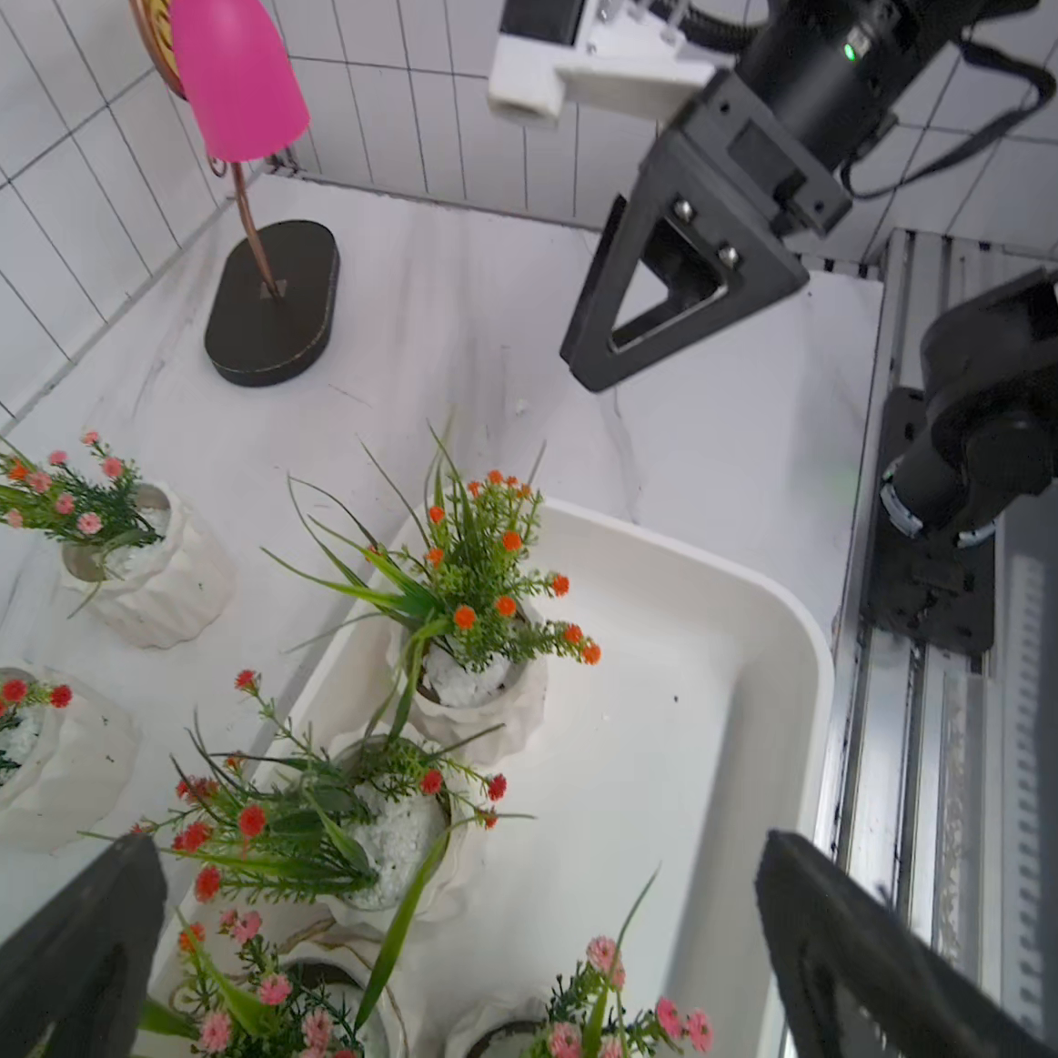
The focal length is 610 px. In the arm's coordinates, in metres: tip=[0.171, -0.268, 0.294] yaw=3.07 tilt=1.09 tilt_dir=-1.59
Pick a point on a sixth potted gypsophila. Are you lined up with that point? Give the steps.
Sixth potted gypsophila: at (146, 559)
Where the gripper would land if lowered vertically: (499, 944)
Error right in the picture ≈ -0.209 m
Error up in the picture ≈ 0.185 m
Picture right, in the arm's axes = (cos(yaw), sin(yaw)) = (cos(3.07), sin(3.07)) = (-0.997, 0.072)
Picture up, in the arm's axes = (-sin(yaw), cos(yaw)) = (-0.072, -0.997)
Move = error right × picture right + error up × picture up = -0.209 × (-0.997, 0.072) + 0.185 × (-0.072, -0.997) = (0.195, -0.199) m
Target = tip + move = (0.171, -0.268) + (0.195, -0.199) = (0.366, -0.467) m
Length of the move = √(0.195² + (-0.199)²) = 0.279 m
Lined up (within 0.02 m)? 0.279 ≥ 0.02, so no
